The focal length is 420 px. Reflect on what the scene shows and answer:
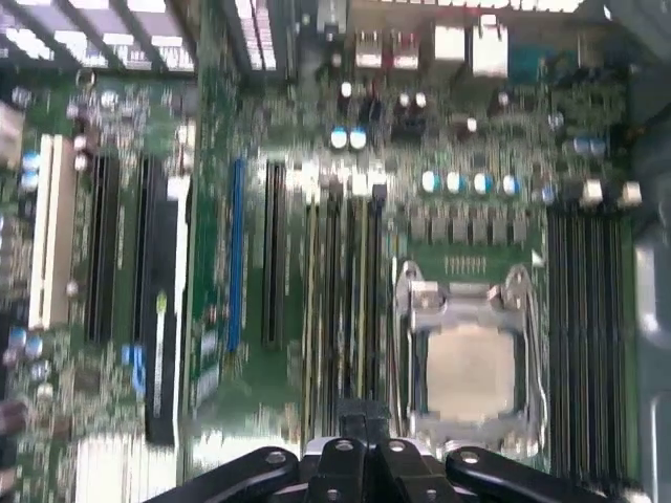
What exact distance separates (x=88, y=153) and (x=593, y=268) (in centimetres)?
25.5

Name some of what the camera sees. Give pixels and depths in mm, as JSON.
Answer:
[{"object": "processor socket", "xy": [469, 361], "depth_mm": 199}]

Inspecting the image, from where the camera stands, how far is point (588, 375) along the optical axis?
20.8 cm

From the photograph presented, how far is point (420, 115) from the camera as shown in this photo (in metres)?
0.210

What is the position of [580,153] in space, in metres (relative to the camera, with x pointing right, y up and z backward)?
(0.129, 0.055, -0.216)

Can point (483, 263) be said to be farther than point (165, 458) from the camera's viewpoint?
Yes

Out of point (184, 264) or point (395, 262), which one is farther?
point (395, 262)

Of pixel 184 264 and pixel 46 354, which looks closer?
pixel 184 264

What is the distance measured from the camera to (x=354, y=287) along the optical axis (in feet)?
0.667

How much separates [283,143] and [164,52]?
0.067 metres

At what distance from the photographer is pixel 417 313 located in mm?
201

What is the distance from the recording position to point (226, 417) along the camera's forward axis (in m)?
0.198

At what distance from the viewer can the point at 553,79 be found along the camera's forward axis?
0.700ft

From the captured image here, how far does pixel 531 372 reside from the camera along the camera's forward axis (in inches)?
8.04

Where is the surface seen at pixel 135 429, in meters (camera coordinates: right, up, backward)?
(-0.093, -0.081, -0.194)

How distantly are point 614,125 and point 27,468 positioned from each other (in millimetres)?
338

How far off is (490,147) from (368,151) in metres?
0.064

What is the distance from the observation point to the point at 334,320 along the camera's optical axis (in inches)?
7.93
